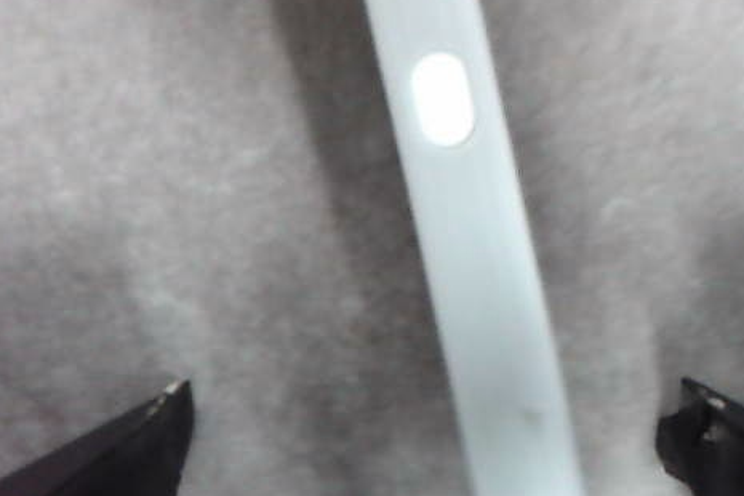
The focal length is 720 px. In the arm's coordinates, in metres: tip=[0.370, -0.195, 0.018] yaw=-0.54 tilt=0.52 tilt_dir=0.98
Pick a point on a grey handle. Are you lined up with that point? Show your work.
Grey handle: pixel (469, 277)
Going straight down, the gripper lands at: (433, 406)
Error right in the image ≈ 0.006 m
Error up in the image ≈ 0.022 m
Image right, in the arm's axes = (cos(yaw), sin(yaw)) = (cos(-0.54), sin(-0.54)) = (0.858, -0.514)
Image up, in the arm's axes = (-sin(yaw), cos(yaw)) = (0.514, 0.858)
Move = error right × image right + error up × image up = 0.006 × (0.858, -0.514) + 0.022 × (0.514, 0.858) = (0.016, 0.016) m
Target = tip + move = (0.370, -0.195) + (0.016, 0.016) = (0.386, -0.179) m
Length of the move = √(0.016² + 0.016²) = 0.023 m
Lined up (within 0.02 m)? 0.023 ≥ 0.02, so no
